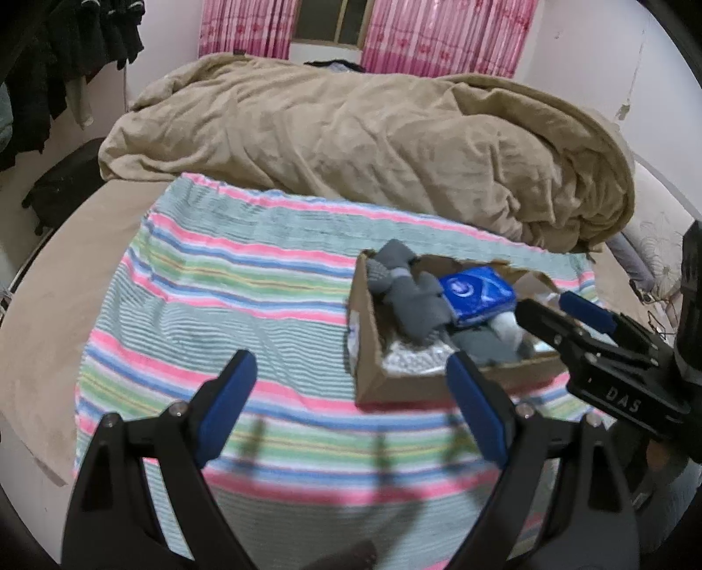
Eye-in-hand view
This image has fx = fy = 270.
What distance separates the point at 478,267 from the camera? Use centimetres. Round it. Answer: 26 centimetres
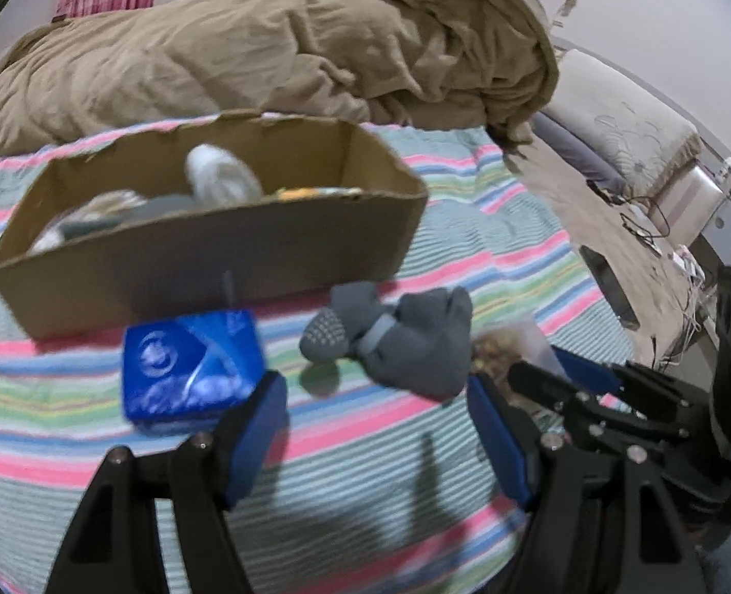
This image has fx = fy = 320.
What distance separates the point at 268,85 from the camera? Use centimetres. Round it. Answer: 30 centimetres
